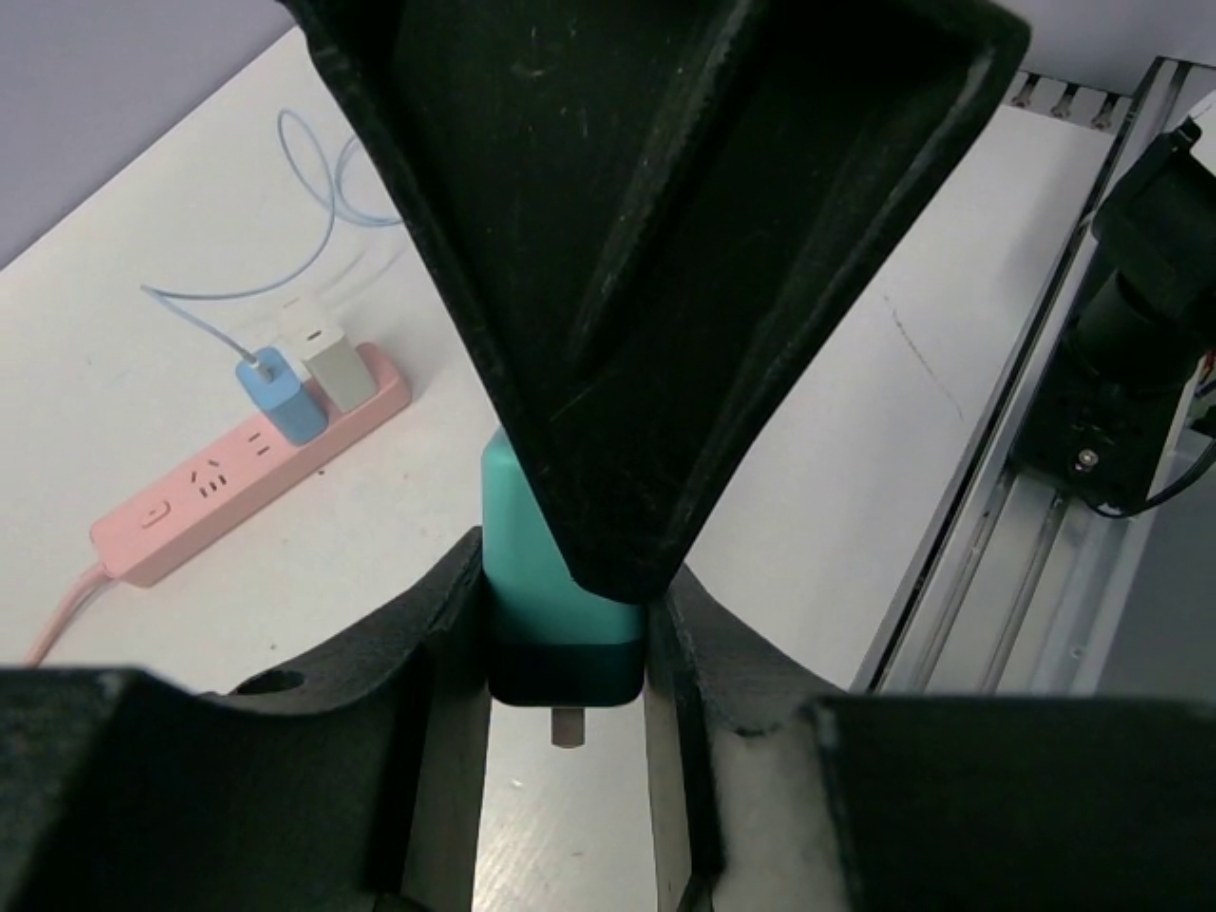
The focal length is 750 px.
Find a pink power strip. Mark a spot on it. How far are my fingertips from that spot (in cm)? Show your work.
Where the fingertips would meet: at (575, 549), depth ~ 14.9 cm
Pink power strip: at (204, 498), depth ~ 43.8 cm
Ahead = object depth - fingertip depth = 43.8 - 14.9 = 28.9 cm
Right of the fingertips ~ -23.2 cm
Down from the fingertips ~ 0.5 cm
Total distance = sqrt(ahead**2 + right**2 + down**2) = sqrt(28.9**2 + (-23.2)**2 + 0.5**2) = 37.1 cm
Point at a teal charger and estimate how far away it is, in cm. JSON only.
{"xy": [567, 646], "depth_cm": 8.9}
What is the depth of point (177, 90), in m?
0.65
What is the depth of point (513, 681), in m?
0.08
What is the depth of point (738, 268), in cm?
8.6
